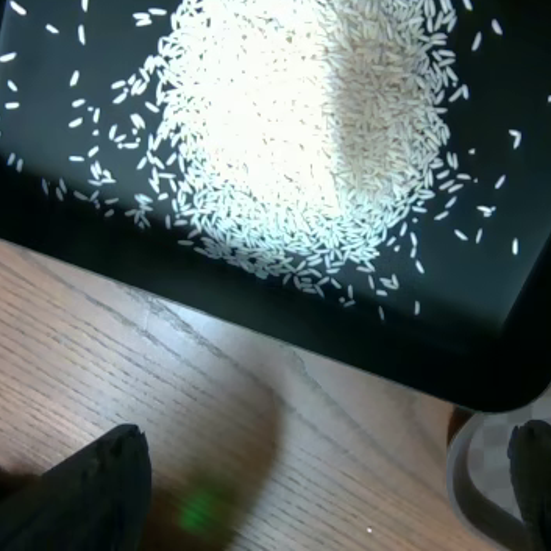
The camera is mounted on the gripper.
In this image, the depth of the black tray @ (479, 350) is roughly 0.24 m.
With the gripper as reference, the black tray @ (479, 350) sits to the right.
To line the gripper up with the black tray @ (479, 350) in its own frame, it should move 0.07 m right and 0.07 m down.
